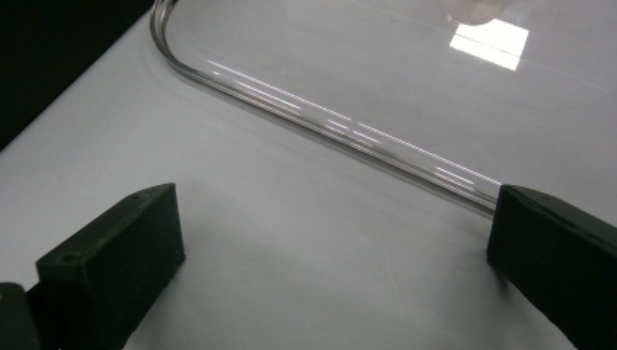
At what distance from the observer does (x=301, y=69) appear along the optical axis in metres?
0.173

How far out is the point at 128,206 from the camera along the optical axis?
0.081 meters

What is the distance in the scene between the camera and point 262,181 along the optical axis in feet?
0.485

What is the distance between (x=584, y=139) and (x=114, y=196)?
22.7 cm

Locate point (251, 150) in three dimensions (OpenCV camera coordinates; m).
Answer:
(-0.027, -0.012, 0.155)

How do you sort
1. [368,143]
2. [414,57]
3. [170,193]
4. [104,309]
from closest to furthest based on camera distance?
1. [104,309]
2. [170,193]
3. [368,143]
4. [414,57]

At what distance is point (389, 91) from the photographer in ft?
0.544

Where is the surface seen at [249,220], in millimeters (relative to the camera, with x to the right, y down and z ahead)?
(-26, 20, 141)

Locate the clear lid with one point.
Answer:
(328, 121)

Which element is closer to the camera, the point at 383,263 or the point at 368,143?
the point at 383,263

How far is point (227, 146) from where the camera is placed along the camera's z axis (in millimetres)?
156

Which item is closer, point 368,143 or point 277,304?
point 277,304

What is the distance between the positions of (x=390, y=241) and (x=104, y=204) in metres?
0.131

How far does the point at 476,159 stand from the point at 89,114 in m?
0.197

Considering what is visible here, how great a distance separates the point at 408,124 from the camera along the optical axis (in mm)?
158

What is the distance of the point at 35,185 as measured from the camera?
5.89 inches

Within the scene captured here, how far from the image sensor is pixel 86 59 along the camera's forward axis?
173 mm

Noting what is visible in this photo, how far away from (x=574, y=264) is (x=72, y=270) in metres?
0.108
